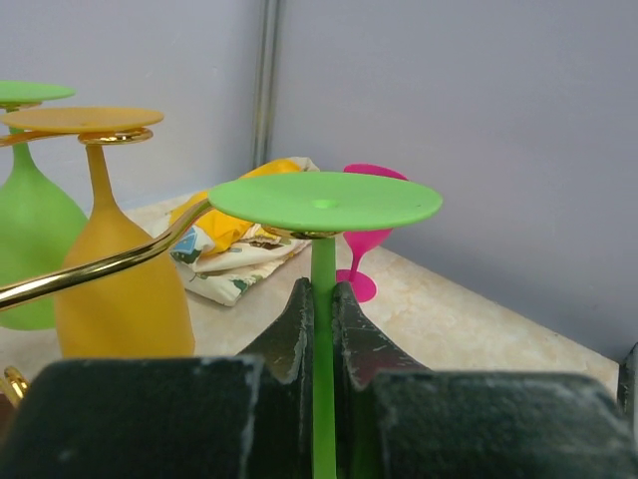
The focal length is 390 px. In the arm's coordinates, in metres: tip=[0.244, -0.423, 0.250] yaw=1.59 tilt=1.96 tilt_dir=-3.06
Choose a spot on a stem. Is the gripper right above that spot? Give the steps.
Stem: at (322, 268)
Spot straight below the gripper: (326, 290)
Error right in the picture ≈ -0.004 m
Error up in the picture ≈ -0.013 m, ignoring height (the point only appears above the landing spot because of the viewpoint)
Picture right, in the arm's axes = (cos(yaw), sin(yaw)) = (cos(1.59), sin(1.59)) = (-0.019, 1.000)
Picture up, in the arm's axes = (-sin(yaw), cos(yaw)) = (-1.000, -0.019)
Move = error right × picture right + error up × picture up = -0.004 × (-0.019, 1.000) + (-0.013) × (-1.000, -0.019) = (0.013, -0.004) m
Goal = tip + move = (0.244, -0.423) + (0.013, -0.004) = (0.257, -0.427) m
Distance to move = √(0.013² + (-0.004)²) = 0.014 m
Lined up (within 0.02 m)? 0.014 < 0.02, so yes
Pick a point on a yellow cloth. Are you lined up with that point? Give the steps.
Yellow cloth: at (224, 229)
Spot straight below the gripper: (326, 290)
Error right in the picture ≈ -0.114 m
Error up in the picture ≈ 0.326 m
Picture right, in the arm's axes = (cos(yaw), sin(yaw)) = (cos(1.59), sin(1.59)) = (-0.019, 1.000)
Picture up, in the arm's axes = (-sin(yaw), cos(yaw)) = (-1.000, -0.019)
Move = error right × picture right + error up × picture up = -0.114 × (-0.019, 1.000) + 0.326 × (-1.000, -0.019) = (-0.324, -0.120) m
Goal = tip + move = (0.244, -0.423) + (-0.324, -0.120) = (-0.080, -0.543) m
Distance to move = √((-0.324)² + (-0.120)²) = 0.346 m
Lined up (within 0.02 m)? 0.346 ≥ 0.02, so no
